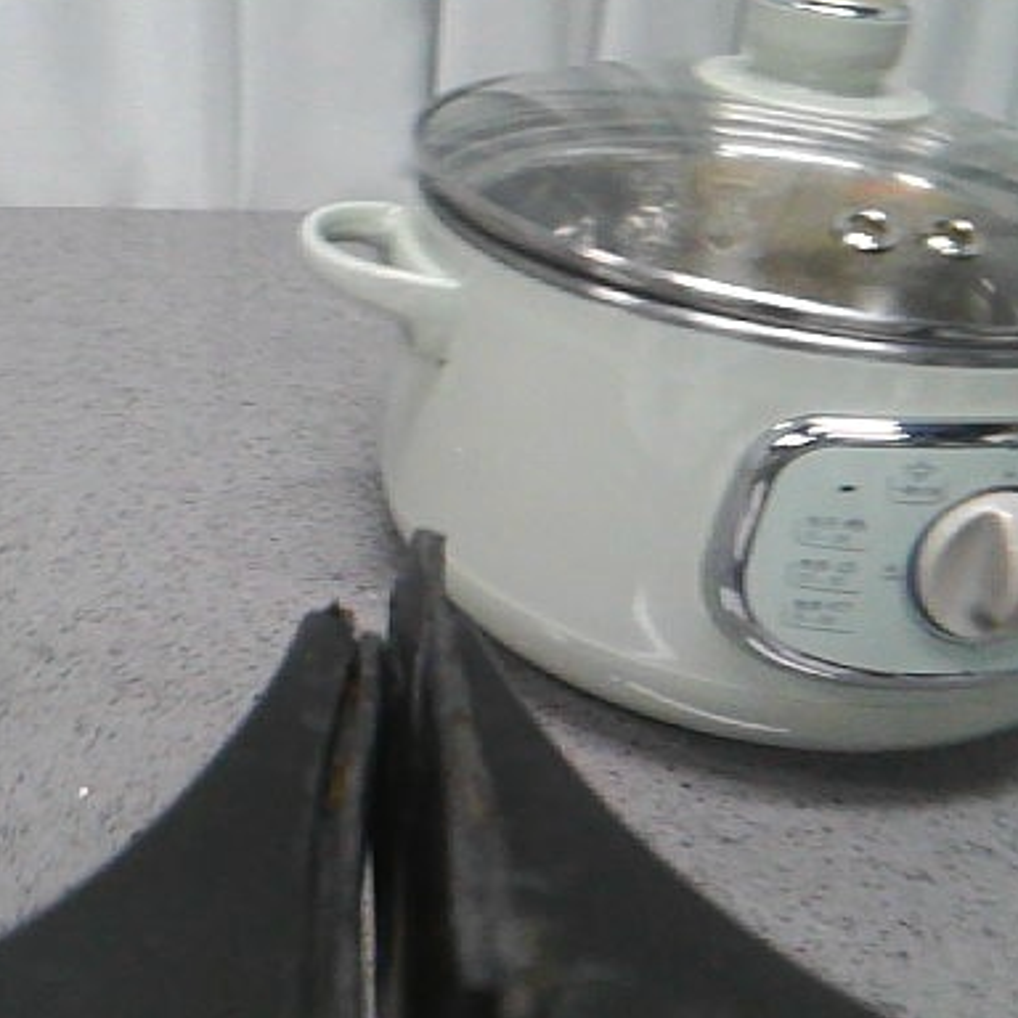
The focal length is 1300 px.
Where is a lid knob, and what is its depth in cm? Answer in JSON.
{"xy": [817, 33], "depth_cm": 36.9}
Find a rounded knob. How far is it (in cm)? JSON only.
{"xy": [990, 568], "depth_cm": 31.2}
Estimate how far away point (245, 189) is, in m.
0.777
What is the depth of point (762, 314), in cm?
30.6
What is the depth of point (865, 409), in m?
0.307
